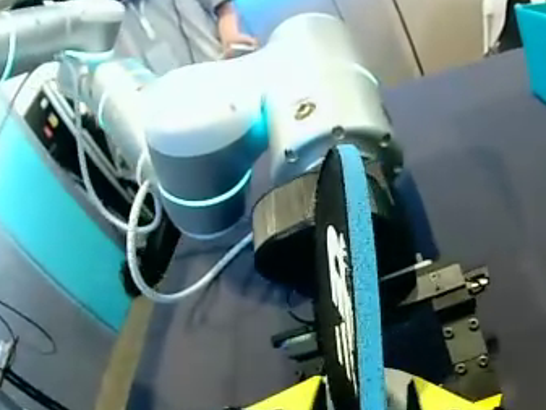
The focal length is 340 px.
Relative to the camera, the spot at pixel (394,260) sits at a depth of 16.0 centimeters.
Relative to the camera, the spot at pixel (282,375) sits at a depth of 27.7 centimeters.
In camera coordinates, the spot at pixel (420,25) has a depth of 146.1 centimeters.
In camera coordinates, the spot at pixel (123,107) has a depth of 38.6 centimeters.
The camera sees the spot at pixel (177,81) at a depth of 28.0 centimeters.
